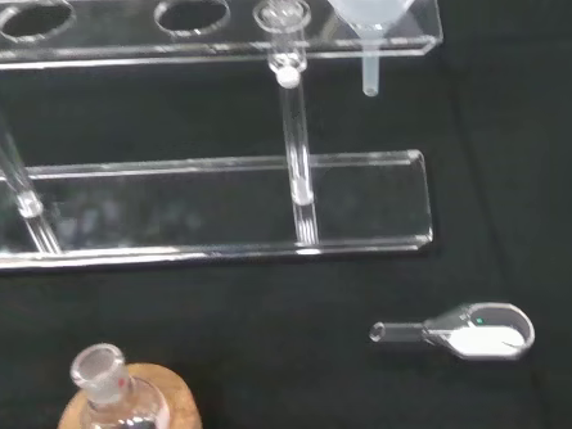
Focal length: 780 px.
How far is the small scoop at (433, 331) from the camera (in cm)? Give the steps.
True size ≈ 10.8 cm
Edge pixels: (370, 331), (534, 331)
Apparent size = 534 - 370 = 164 px
Distance = focal length × true size / apparent size = 780 × 10.8 / 164 = 51.4 cm
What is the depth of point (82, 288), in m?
0.565
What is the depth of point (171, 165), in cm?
65.4
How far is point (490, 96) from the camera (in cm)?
71.7
